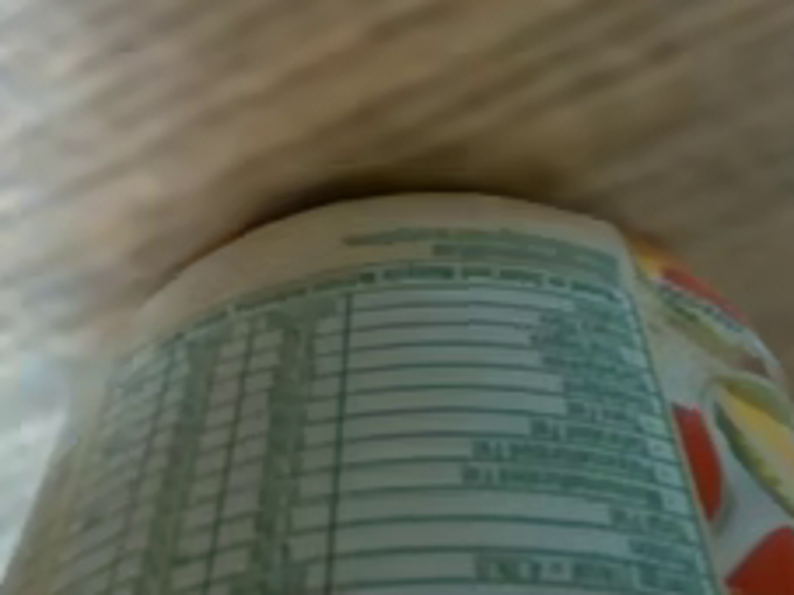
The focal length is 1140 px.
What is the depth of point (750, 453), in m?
0.079
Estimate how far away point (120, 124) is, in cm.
9.1
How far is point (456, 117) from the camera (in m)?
0.093
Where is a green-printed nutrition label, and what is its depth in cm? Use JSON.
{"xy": [372, 551], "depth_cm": 6.4}
